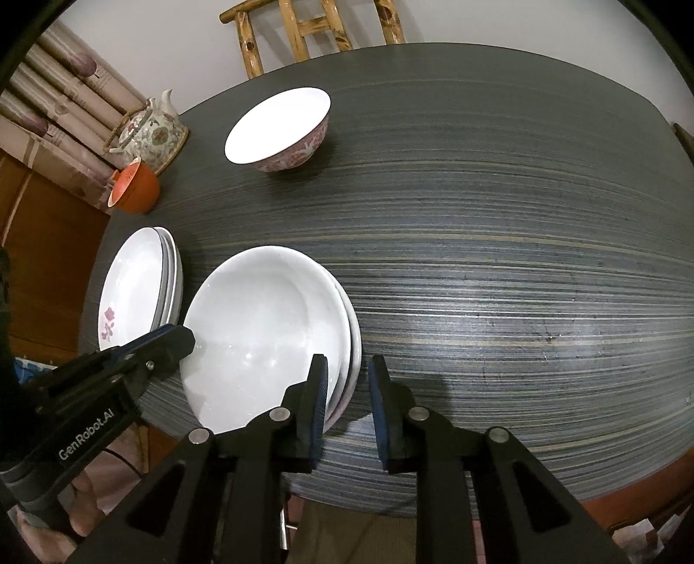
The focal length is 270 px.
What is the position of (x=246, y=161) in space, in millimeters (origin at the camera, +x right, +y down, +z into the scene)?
(-85, -111, 194)

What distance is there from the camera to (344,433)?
0.162 metres

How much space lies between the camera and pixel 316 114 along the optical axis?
216mm

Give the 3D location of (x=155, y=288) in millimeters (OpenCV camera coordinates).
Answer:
(-221, -7, 251)

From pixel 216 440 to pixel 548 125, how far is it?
1.143ft

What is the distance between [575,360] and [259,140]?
0.337 m

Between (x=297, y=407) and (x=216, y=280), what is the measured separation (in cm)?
8.8

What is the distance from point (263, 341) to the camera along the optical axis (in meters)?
0.147

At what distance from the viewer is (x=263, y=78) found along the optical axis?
13.38 inches

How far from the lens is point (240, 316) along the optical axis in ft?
0.474

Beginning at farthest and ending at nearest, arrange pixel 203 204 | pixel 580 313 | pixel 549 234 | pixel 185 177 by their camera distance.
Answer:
pixel 185 177
pixel 203 204
pixel 549 234
pixel 580 313

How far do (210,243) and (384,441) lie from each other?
0.246 metres

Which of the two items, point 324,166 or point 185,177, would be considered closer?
point 324,166

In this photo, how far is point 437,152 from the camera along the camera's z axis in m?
0.201

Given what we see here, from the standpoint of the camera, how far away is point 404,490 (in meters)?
0.140

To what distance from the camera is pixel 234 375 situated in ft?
0.464

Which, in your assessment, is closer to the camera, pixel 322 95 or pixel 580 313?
pixel 580 313

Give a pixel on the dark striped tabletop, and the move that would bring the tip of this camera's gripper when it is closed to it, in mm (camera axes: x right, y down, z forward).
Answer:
(499,269), offset (101, -53, 34)
